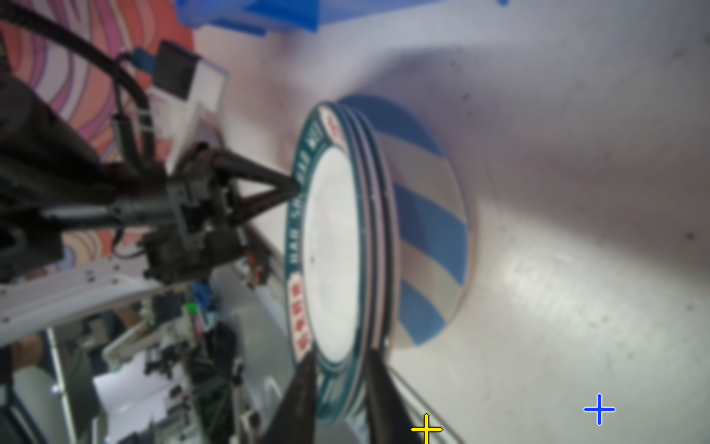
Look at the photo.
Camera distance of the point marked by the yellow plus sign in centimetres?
21.4 centimeters
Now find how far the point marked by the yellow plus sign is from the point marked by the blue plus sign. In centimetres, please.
13.2 centimeters
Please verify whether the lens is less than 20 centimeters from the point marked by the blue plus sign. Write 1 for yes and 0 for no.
1
